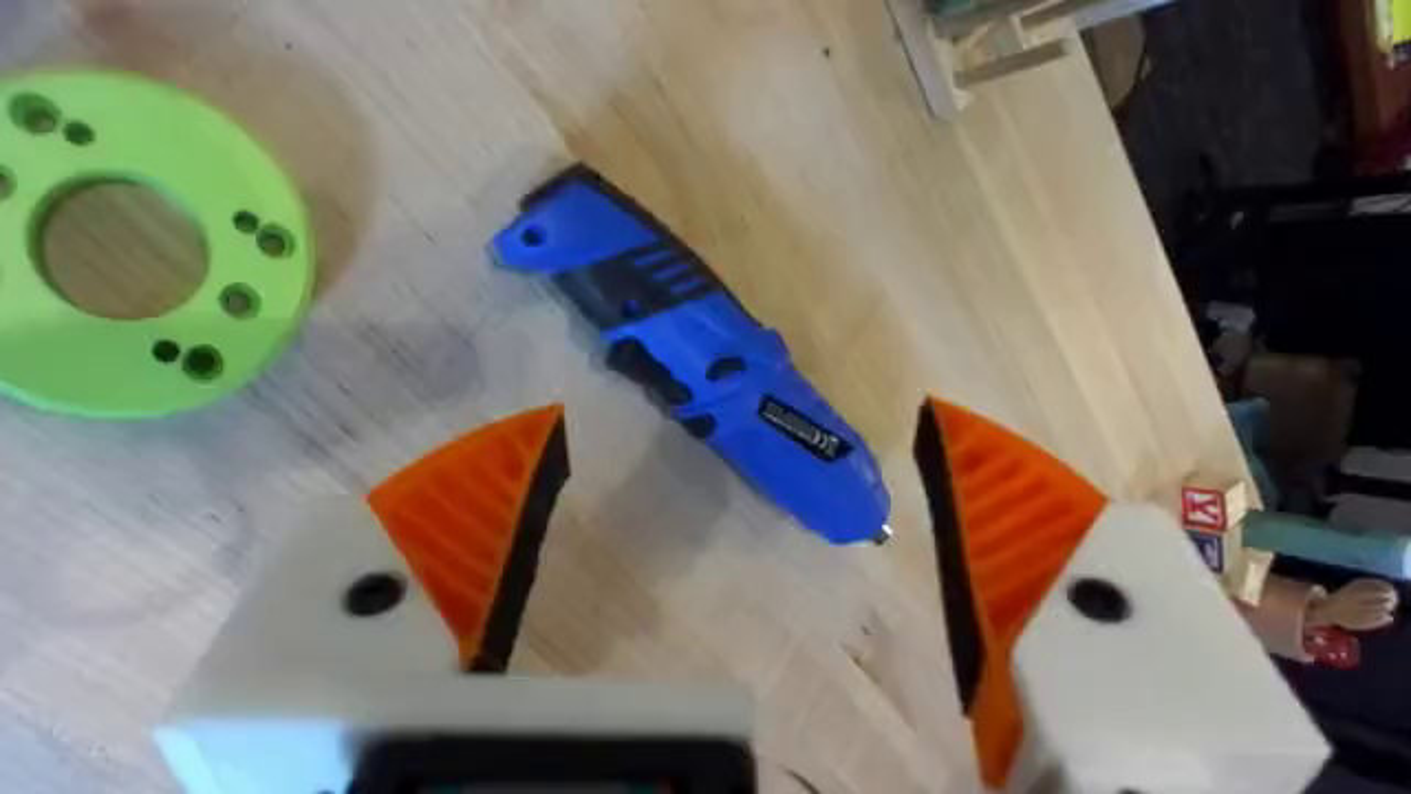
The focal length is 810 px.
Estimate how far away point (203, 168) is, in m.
0.213
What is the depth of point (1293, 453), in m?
1.922
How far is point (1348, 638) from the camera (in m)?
0.568
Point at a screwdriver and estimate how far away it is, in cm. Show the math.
Location: (695, 362)
Endpoints: (666, 409), (755, 317)
Size in the image = sqrt((755 - 666)^2 + (409 - 317)^2) = 128 px
True size: about 4.7 cm
Distance = focal length * true size / size in the image = 810 * 4.7 / 128 = 29.7 cm
